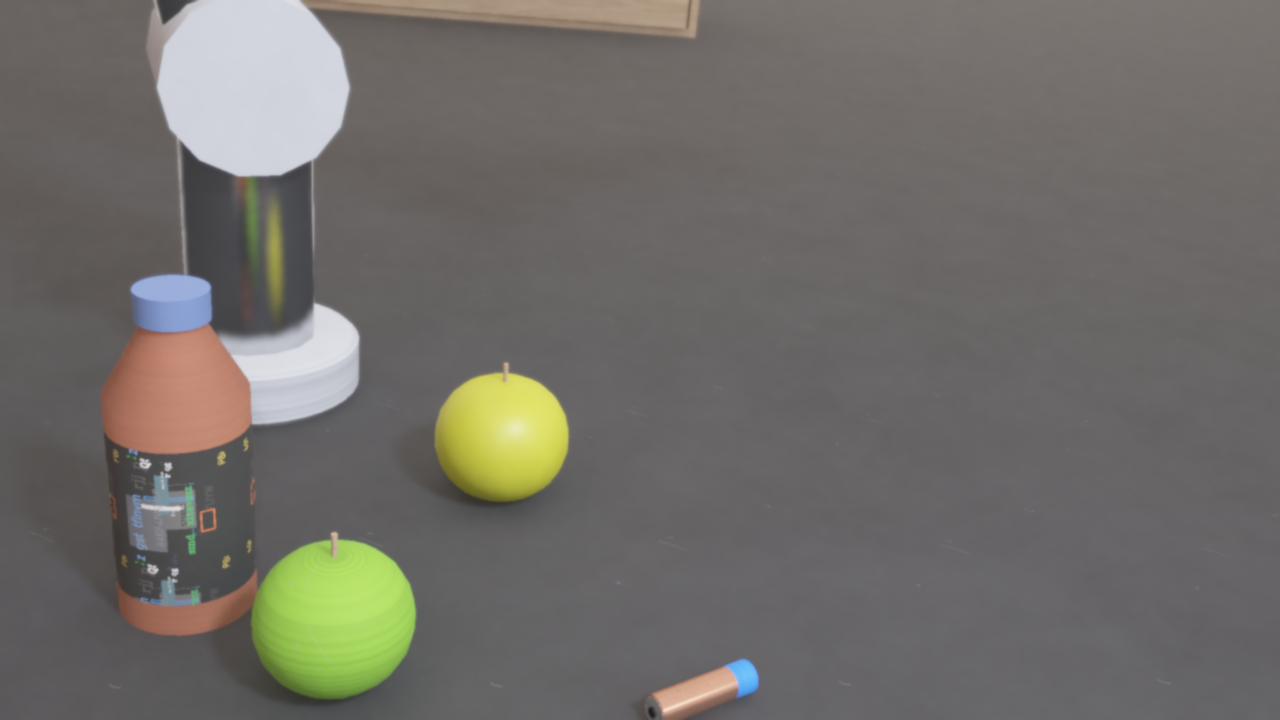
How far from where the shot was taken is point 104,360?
77.2 cm

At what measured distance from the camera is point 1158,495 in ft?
2.43

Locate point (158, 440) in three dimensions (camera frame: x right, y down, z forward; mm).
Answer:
(-192, 32, 495)

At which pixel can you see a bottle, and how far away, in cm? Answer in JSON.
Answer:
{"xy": [180, 466], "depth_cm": 50.1}

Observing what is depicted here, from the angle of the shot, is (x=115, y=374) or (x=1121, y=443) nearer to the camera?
(x=115, y=374)

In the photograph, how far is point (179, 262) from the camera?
93.9cm

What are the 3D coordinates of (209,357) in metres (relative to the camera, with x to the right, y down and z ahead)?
(-0.175, -0.001, 0.503)

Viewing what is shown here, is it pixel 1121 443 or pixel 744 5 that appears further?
pixel 744 5

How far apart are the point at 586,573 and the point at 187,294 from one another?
230 mm

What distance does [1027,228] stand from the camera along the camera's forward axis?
125.0 cm

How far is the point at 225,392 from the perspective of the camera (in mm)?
506

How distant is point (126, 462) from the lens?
502mm

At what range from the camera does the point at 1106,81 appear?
2.17 meters

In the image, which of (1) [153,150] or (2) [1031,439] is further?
(1) [153,150]

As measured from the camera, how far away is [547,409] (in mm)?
641

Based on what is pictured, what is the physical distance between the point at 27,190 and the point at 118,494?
0.66m

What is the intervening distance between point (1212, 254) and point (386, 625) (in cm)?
101.9

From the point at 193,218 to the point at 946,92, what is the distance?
1463mm
